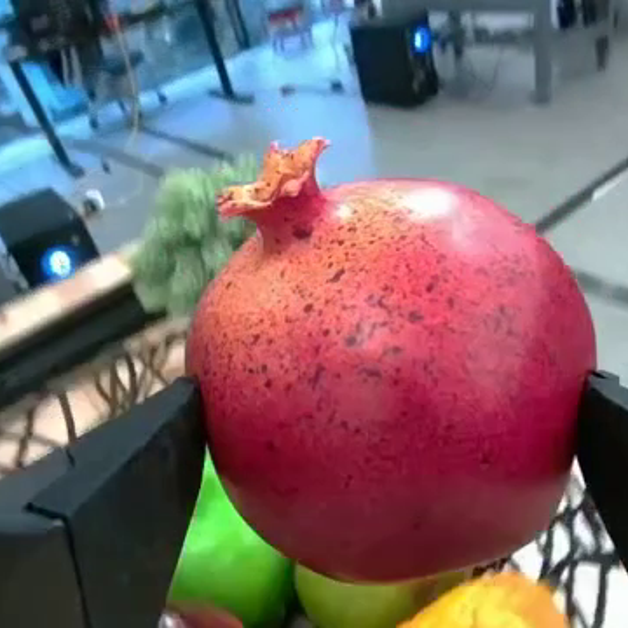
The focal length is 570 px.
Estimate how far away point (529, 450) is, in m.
0.09
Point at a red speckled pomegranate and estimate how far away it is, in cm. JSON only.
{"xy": [391, 341], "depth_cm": 8.6}
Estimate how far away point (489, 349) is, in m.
0.09
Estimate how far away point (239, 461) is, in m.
0.09
